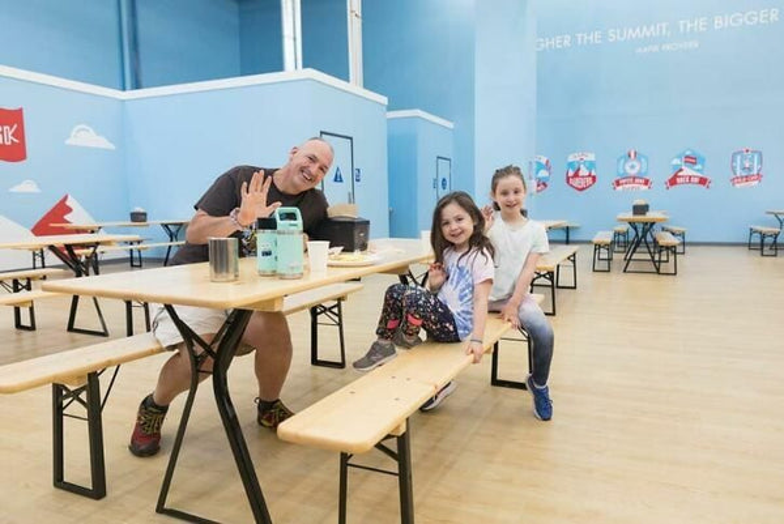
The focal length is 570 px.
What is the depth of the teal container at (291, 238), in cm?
165.8
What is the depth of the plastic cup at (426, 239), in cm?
266.8
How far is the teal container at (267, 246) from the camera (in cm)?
171.3
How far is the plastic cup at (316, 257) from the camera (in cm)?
185.0
